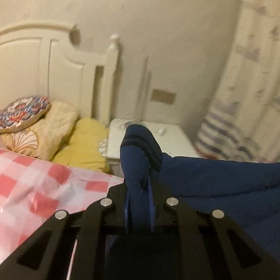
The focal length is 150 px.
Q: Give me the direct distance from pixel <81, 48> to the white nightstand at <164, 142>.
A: About 78.3 centimeters.
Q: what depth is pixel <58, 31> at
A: Roughly 61.6 centimeters from the viewpoint.
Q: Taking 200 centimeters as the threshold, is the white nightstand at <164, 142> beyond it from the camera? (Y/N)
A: N
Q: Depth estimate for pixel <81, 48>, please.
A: About 74.7 centimeters.
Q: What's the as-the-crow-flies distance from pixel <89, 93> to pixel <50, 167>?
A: Estimated: 66.6 centimeters.
